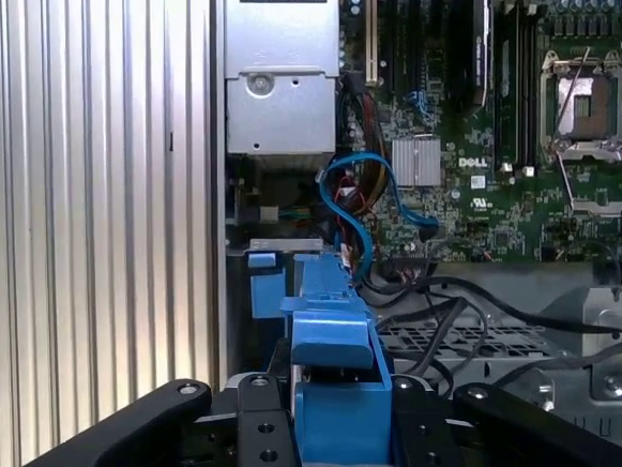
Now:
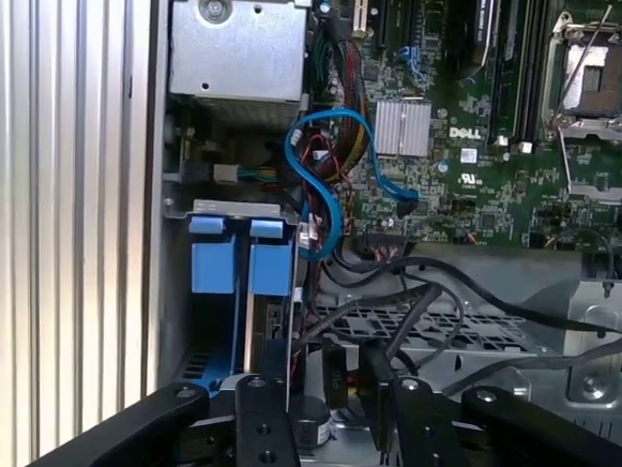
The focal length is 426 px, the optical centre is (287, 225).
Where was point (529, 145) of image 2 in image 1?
[531, 169]
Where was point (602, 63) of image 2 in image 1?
[589, 92]
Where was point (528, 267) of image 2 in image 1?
[542, 279]
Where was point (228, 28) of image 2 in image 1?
[272, 98]
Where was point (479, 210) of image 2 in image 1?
[492, 230]
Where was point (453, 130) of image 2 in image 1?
[461, 160]
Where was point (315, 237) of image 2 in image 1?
[348, 264]
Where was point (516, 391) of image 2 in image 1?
[541, 389]
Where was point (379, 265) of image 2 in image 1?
[405, 286]
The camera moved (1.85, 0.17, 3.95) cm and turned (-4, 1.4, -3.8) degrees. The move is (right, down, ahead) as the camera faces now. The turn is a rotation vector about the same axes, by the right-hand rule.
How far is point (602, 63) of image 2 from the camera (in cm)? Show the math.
Same point in image 1: (589, 92)
Lens distortion: small
With the camera's turn undone = (589, 92) rotated by (4, -1.4, 3.8) degrees = (589, 82)
Parallax in y = 82 - 63 = 19 px
Pixels from centre = 82 - 225 = -143 px
Depth = (focal length * move down - pixels from centre * move ahead) / parallax = (426 * 0.17 - (-143) * 3.95) / 19 = (72.42 - (-564.85)) / 19 = 637.27 / 19 = 33.5 cm
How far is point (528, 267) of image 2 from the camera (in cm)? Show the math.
Same point in image 1: (542, 279)
Lens distortion: small
With the camera's turn undone = (542, 279) rotated by (4, -1.4, 3.8) degrees = (523, 265)
Parallax in x = 523 - 528 = -5 px, too small to triangulate
Depth by eye ≈ 37.4 cm
